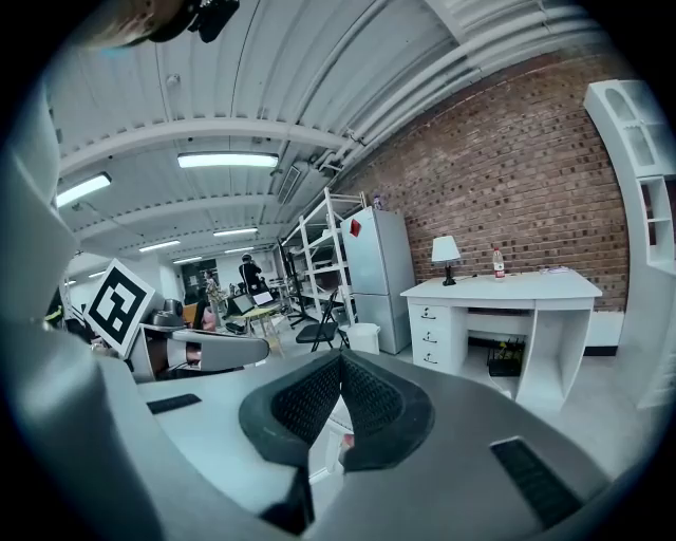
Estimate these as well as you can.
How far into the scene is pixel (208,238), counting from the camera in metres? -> 4.00
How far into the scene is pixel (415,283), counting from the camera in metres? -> 1.77
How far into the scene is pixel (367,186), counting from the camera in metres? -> 2.11
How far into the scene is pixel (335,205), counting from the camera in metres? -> 2.03
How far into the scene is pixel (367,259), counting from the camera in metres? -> 1.55
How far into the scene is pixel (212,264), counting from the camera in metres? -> 4.27
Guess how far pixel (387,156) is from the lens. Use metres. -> 1.72
